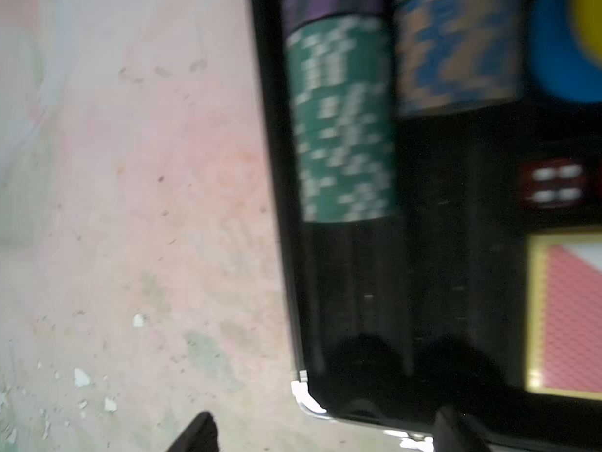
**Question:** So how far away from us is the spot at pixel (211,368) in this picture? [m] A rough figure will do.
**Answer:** ~0.24 meters.

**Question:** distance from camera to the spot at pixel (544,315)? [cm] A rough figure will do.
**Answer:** ~13 centimeters.

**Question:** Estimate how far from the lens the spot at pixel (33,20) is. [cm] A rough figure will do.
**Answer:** ~23 centimeters.

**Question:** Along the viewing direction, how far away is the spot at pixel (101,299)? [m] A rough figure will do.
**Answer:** ~0.27 meters.

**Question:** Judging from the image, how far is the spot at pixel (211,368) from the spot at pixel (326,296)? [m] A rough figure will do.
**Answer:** ~0.13 meters.

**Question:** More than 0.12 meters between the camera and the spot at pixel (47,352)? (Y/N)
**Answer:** Y.

